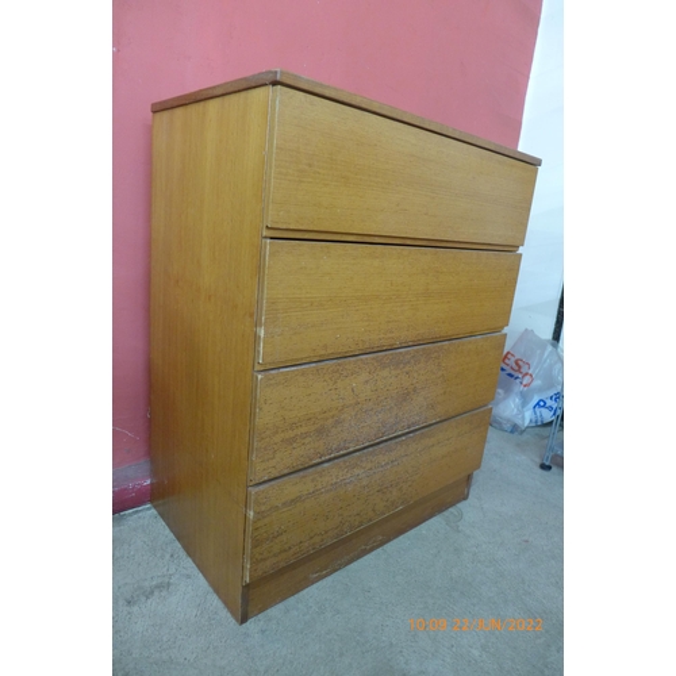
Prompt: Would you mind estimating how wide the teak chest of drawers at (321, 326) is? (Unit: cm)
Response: 67.0cm.

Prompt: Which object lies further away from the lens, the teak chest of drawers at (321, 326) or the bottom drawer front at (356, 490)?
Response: The bottom drawer front.

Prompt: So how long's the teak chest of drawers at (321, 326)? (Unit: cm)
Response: 97.6cm.

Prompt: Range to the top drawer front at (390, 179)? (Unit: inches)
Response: 47.5in.

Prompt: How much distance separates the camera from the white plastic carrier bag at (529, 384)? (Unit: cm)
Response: 236.0cm.

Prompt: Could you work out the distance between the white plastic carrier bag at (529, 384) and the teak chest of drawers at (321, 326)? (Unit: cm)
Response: 138.3cm.

